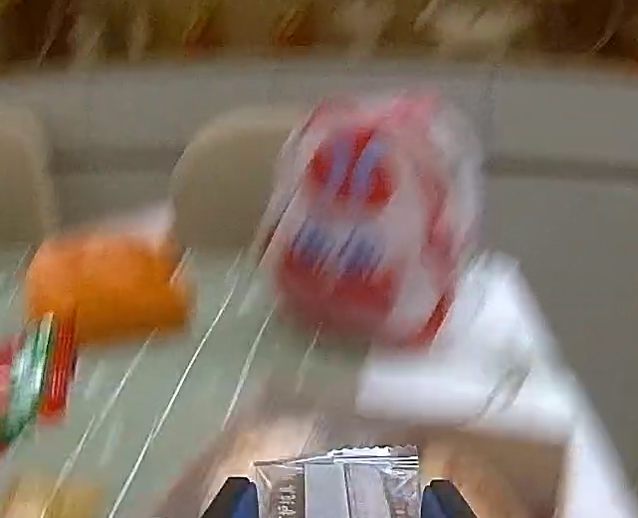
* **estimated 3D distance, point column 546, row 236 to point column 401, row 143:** 36.2 inches
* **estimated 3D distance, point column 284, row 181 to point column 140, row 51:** 43.5 inches
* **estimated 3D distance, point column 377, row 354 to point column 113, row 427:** 9.3 inches
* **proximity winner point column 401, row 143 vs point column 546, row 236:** Point column 401, row 143
